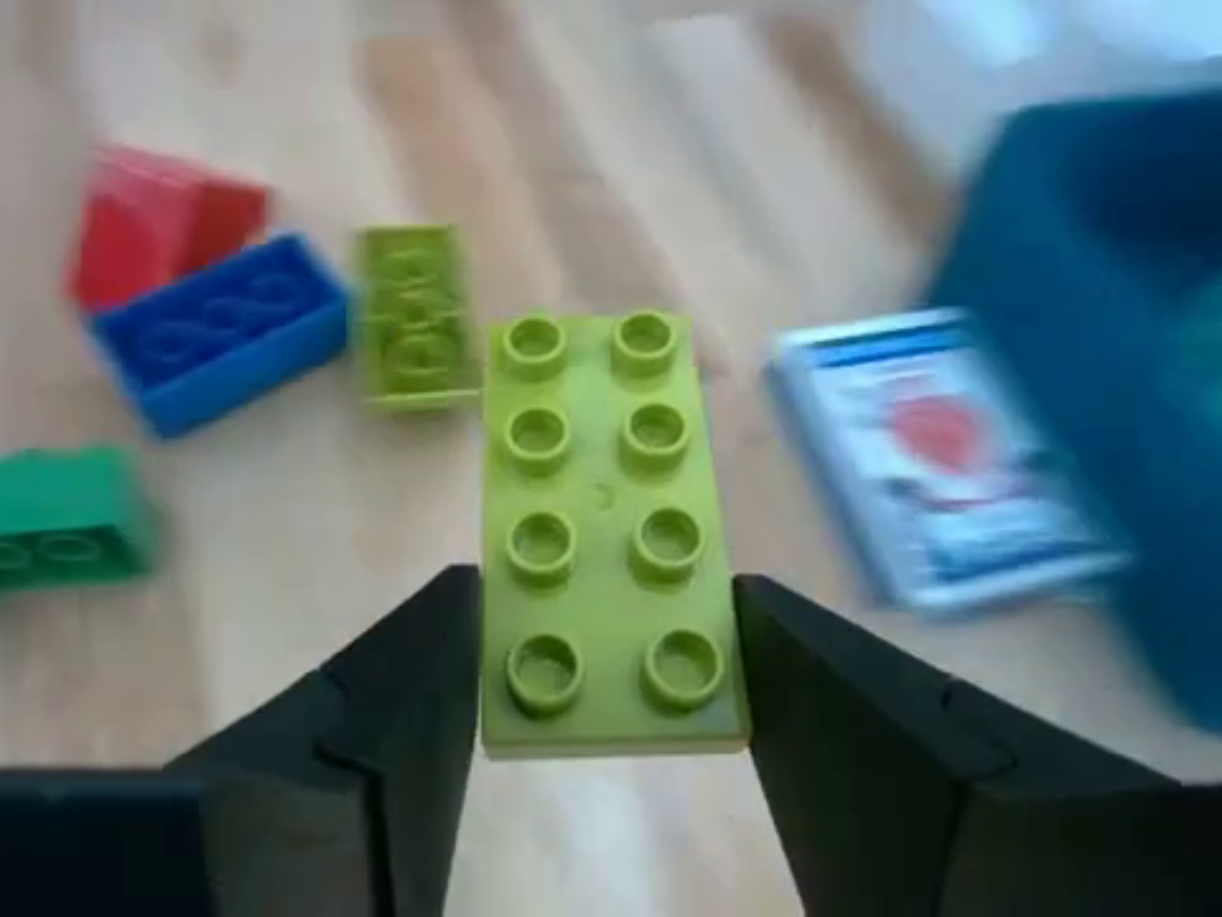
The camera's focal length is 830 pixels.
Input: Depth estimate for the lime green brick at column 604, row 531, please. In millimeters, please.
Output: 111mm
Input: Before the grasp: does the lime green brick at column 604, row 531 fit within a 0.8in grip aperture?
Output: nope
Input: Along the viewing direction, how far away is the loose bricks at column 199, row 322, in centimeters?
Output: 23cm
